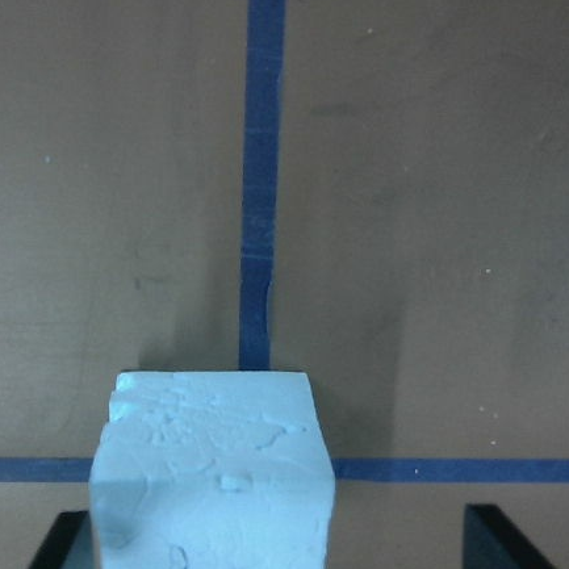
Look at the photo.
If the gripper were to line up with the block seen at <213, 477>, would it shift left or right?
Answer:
left
